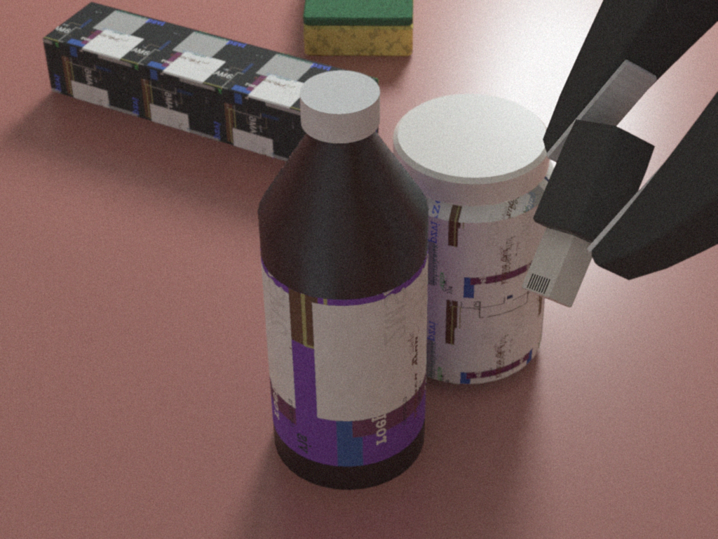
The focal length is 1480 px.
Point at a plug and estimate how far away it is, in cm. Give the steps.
Location: (583, 203)
Endpoints: (546, 298), (617, 127)
Span in pixels = √((617 - 546)² + (298 - 127)²) = 185 px
True span ≈ 4.0 cm
Depth = focal length × true span / span in pixels = 1480 × 4.0 / 185 = 32.0 cm
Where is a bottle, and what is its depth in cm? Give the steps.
Location: (345, 294)
Endpoints: (262, 280), (427, 280)
Span in pixels = 427 - 262 = 165 px
True span ≈ 6.6 cm
Depth = focal length × true span / span in pixels = 1480 × 6.6 / 165 = 59.2 cm
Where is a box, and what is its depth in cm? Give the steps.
Location: (181, 78)
Endpoints: (175, 127), (201, 31)
Span in pixels = √((201 - 175)² + (127 - 31)²) = 99 px
True span ≈ 6.1 cm
Depth = focal length × true span / span in pixels = 1480 × 6.1 / 99 = 91.2 cm
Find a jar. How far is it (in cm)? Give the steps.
Location: (478, 230)
Endpoints: (463, 94), (505, 376)
Span in pixels = √((505 - 463)² + (376 - 94)²) = 285 px
True span ≈ 13.1 cm
Depth = focal length × true span / span in pixels = 1480 × 13.1 / 285 = 68.0 cm
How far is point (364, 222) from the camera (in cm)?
56.3
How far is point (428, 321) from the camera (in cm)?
66.8
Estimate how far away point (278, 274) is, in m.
0.58
